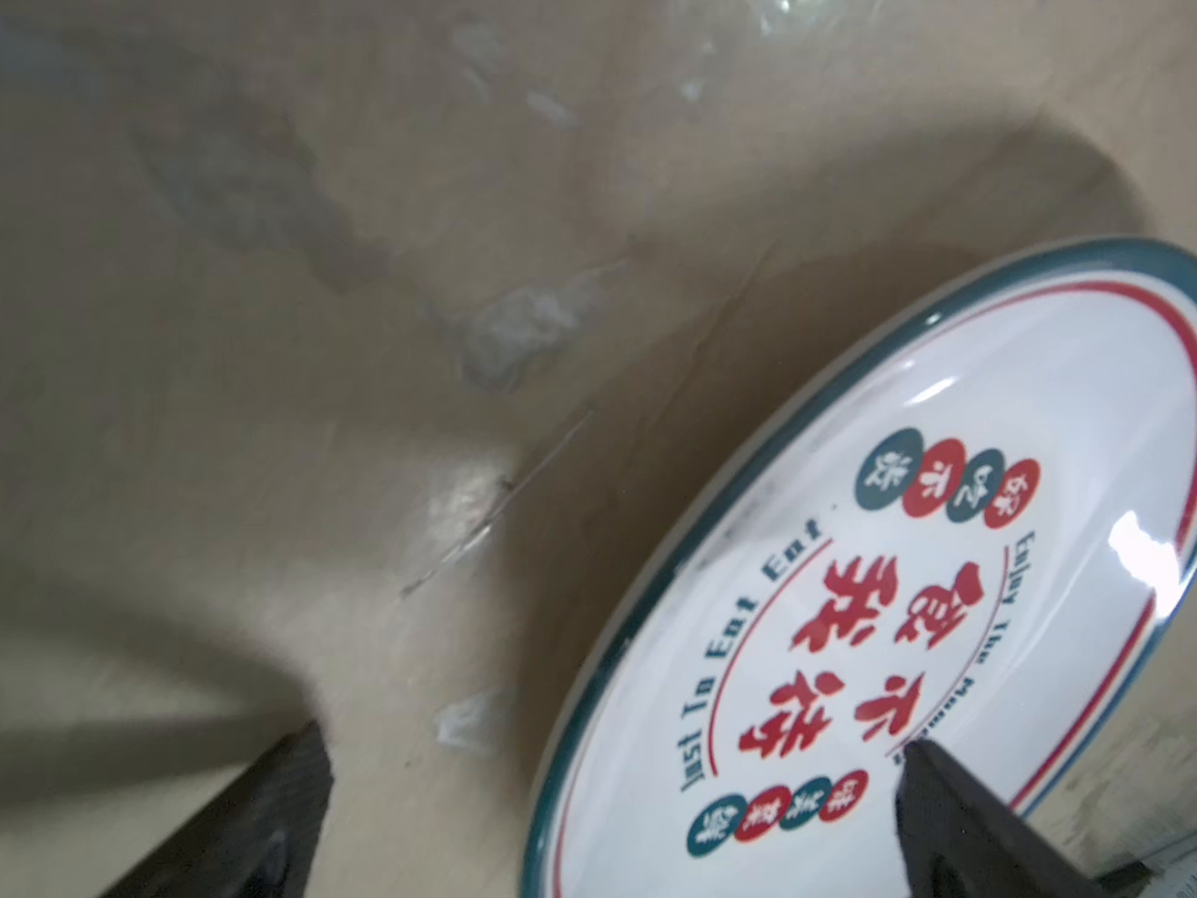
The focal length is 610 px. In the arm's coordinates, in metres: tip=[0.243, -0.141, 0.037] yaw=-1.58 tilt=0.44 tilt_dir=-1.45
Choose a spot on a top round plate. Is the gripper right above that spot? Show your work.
Top round plate: pixel (926, 568)
Where the gripper would land: (588, 746)
Error right in the image ~ 0.094 m
Error up in the image ~ -0.003 m
Image right, in the arm's axes = (cos(yaw), sin(yaw)) = (cos(-1.58), sin(-1.58)) = (-0.009, -1.000)
Image up, in the arm's axes = (-sin(yaw), cos(yaw)) = (1.000, -0.009)
Move = error right * image right + error up * image up = 0.094 * (-0.009, -1.000) + (-0.003) * (1.000, -0.009) = (-0.004, -0.094) m
Goal = tip + move = (0.243, -0.141) + (-0.004, -0.094) = (0.239, -0.235) m
Distance to move = sqrt((-0.004)**2 + (-0.094)**2) = 0.094 m
Lined up (within 0.02 m)? 0.094 >= 0.02, so no
